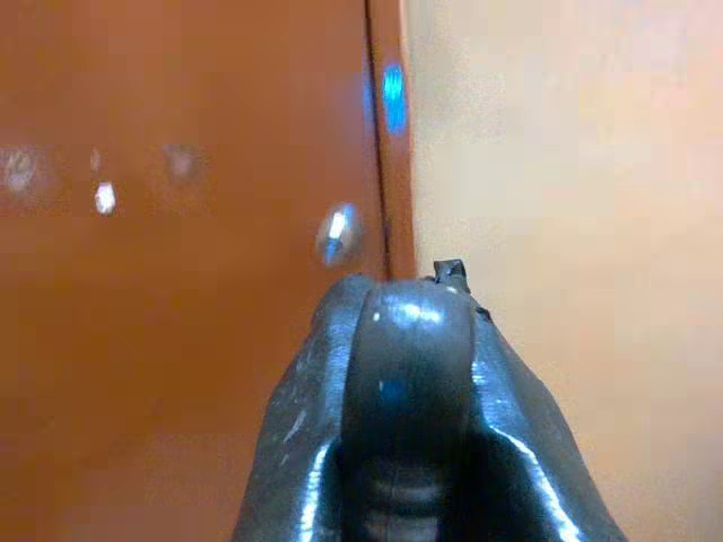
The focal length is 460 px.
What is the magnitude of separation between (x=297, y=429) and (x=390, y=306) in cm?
2.1

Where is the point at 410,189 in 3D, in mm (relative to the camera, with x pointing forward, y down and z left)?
(627, -103, -66)

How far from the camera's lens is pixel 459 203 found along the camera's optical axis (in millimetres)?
579

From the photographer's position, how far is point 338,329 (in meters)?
0.071

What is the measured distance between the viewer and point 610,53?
532mm

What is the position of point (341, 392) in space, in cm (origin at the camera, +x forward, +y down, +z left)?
(6.2, 1.7, 0.3)

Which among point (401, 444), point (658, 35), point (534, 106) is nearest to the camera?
point (401, 444)

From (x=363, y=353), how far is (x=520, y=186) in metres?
0.533

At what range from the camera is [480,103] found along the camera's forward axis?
63.4 cm

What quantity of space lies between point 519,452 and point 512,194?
0.532 m

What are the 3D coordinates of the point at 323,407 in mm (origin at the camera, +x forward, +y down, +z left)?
(62, 19, 5)

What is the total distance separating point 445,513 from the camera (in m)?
0.061

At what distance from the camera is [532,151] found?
21.38 inches

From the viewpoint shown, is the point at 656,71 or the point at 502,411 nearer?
the point at 502,411

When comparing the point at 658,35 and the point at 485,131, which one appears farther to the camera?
the point at 485,131

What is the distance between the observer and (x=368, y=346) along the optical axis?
0.197ft

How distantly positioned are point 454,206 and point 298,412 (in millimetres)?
541

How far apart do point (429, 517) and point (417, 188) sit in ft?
1.882

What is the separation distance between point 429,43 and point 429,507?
666 mm

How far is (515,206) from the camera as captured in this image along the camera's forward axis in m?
0.550

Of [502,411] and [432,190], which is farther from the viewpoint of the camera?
[432,190]

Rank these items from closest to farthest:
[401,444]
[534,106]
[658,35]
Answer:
[401,444], [658,35], [534,106]

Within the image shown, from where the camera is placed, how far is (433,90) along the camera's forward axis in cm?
64.0
